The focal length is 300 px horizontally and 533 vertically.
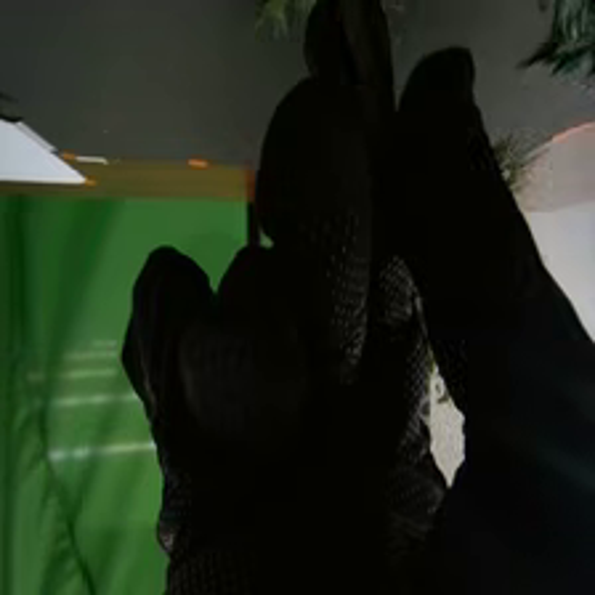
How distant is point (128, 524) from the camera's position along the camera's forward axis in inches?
45.64

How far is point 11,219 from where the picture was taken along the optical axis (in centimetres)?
106.3

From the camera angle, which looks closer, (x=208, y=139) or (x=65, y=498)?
(x=208, y=139)

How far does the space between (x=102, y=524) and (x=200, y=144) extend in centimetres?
124.5

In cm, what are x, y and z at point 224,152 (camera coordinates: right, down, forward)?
(-6.8, -7.2, 26.7)

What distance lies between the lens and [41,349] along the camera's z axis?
108.0cm

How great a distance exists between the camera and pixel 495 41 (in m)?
0.161

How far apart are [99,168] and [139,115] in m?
0.111

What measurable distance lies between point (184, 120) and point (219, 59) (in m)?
0.065

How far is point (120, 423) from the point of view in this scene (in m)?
1.153

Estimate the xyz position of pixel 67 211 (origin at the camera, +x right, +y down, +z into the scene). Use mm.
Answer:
(-865, -176, 1104)

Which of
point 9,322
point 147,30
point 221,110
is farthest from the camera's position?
point 9,322

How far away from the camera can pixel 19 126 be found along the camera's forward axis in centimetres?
21.5

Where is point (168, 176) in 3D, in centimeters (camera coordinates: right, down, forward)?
(-14.1, -7.1, 32.0)

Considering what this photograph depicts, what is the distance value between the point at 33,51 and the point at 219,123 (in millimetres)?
104

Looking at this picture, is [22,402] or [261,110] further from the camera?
[22,402]

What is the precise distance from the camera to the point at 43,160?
266 mm

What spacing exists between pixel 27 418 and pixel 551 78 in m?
1.468

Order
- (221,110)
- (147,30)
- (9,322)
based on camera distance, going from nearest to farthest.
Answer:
(147,30)
(221,110)
(9,322)

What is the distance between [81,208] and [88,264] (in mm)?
120

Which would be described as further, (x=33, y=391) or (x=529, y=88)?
(x=33, y=391)

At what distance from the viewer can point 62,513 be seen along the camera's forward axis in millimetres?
1095

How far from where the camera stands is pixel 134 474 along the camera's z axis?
1.166m
